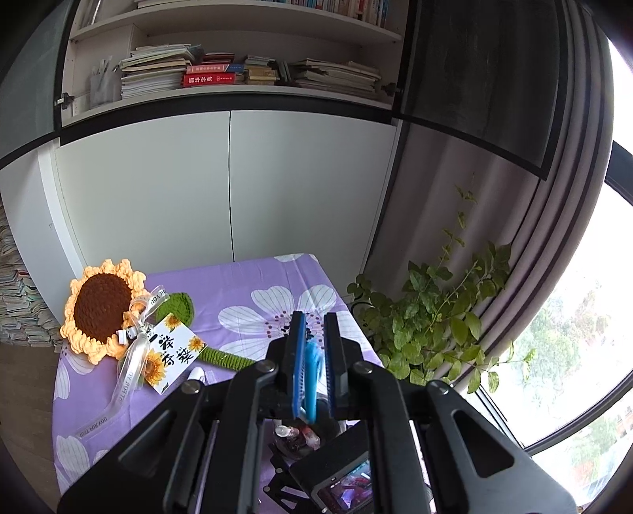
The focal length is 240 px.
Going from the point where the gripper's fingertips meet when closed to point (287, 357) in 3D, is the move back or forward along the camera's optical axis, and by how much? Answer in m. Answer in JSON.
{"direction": "back", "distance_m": 0.047}

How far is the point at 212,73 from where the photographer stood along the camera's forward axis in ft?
1.373

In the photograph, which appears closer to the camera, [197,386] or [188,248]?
[197,386]

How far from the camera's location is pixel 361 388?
0.237 feet

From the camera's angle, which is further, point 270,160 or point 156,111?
point 270,160

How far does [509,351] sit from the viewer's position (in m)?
0.498

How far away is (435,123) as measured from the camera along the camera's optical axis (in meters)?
0.553

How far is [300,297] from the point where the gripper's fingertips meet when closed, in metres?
0.337

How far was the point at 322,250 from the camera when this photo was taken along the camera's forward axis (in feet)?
2.932

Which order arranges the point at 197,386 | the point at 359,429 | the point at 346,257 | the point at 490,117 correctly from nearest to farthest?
the point at 197,386, the point at 359,429, the point at 490,117, the point at 346,257

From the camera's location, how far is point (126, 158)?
426mm

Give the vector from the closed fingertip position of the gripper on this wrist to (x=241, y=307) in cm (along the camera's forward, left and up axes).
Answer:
(28.8, 13.7, -5.5)

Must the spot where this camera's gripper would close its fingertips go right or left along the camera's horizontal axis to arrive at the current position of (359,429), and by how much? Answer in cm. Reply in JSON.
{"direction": "right", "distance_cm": 3.1}

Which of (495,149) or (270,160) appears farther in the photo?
(270,160)

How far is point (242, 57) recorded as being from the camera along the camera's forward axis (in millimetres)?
572

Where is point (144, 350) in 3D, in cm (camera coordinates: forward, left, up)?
(25.8, 24.2, -12.8)

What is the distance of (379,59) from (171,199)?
0.831m

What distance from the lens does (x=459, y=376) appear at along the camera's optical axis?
0.620 metres

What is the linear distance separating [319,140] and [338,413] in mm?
681

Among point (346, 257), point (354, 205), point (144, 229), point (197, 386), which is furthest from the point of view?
point (346, 257)

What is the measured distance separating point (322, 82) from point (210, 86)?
1.194 feet

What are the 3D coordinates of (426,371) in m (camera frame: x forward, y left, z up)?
(0.587, -0.308, -0.321)

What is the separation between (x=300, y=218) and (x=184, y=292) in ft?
1.535

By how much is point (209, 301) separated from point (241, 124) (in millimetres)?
426

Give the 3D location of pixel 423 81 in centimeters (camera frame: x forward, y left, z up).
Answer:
(54.3, -32.4, 54.0)

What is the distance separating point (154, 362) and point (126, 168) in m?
0.483

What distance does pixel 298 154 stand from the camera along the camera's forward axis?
2.079ft
